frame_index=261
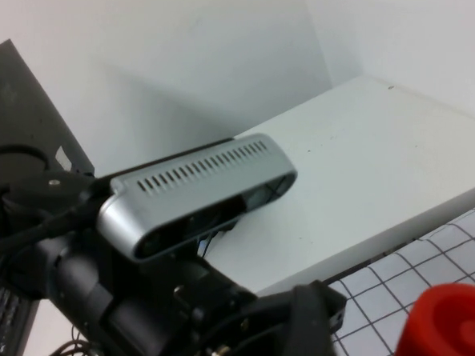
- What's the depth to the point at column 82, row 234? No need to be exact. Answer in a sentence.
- From the lens, the point at column 82, row 234 is about 25 cm away.
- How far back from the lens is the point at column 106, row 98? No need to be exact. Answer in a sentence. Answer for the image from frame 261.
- From where the picture was taken, the point at column 106, row 98 is about 122 cm away.
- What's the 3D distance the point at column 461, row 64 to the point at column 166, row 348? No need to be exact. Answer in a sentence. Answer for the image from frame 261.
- A straight line from the point at column 461, row 64 to the point at column 166, row 348 would be 72 cm long.
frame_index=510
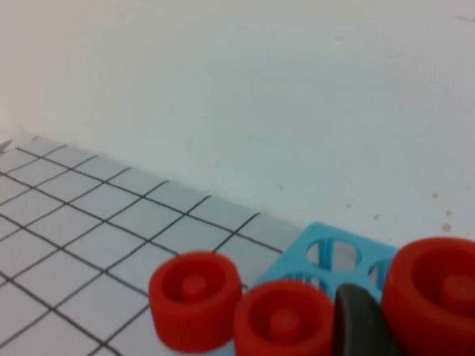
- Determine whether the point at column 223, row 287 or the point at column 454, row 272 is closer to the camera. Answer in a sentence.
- Of the point at column 223, row 287 and the point at column 454, row 272, the shallower in depth is the point at column 454, row 272.
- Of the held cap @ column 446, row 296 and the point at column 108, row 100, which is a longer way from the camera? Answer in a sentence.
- Looking at the held cap @ column 446, row 296 and the point at column 108, row 100, the one further back is the point at column 108, row 100.
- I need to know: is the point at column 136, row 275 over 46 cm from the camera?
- no
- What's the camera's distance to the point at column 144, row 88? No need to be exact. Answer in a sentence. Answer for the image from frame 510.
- The z-distance from the camera to the point at column 144, row 88 is 37 cm.
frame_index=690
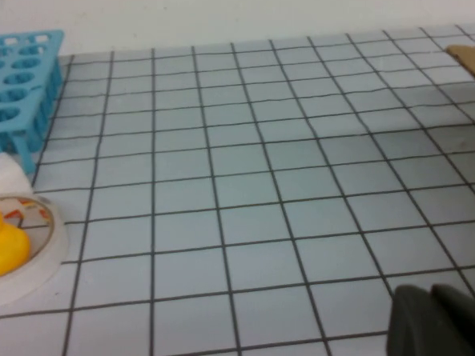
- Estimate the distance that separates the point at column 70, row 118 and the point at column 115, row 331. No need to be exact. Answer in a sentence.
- The vector from the point at column 70, row 118 to the point at column 115, row 331 has a length of 25 cm.
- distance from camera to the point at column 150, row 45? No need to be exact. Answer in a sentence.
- The point at column 150, row 45 lies at roughly 58 cm from the camera.
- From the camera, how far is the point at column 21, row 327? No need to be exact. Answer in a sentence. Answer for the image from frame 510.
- The photo places the point at column 21, row 327 at a depth of 27 cm.
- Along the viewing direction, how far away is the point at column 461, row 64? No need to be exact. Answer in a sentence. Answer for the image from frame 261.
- The point at column 461, row 64 lies at roughly 76 cm from the camera.
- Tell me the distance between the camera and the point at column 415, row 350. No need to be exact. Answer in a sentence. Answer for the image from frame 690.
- The camera depth at the point at column 415, row 350 is 9 cm.
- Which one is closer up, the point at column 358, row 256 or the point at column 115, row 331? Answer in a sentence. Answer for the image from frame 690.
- Between the point at column 358, row 256 and the point at column 115, row 331, the one that comes first in depth is the point at column 115, row 331.
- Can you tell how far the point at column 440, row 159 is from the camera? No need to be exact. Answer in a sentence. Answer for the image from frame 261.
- The z-distance from the camera to the point at column 440, row 159 is 73 cm.
